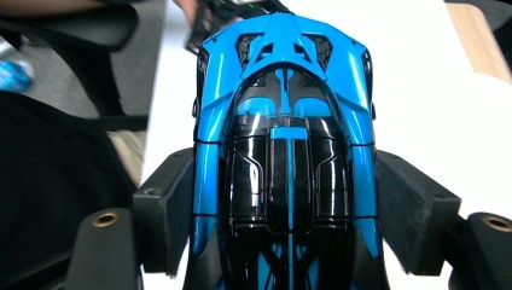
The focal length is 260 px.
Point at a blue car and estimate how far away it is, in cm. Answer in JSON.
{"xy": [285, 231], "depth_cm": 7.5}
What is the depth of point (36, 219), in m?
0.314
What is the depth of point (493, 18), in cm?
145.8
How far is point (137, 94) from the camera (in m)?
1.150
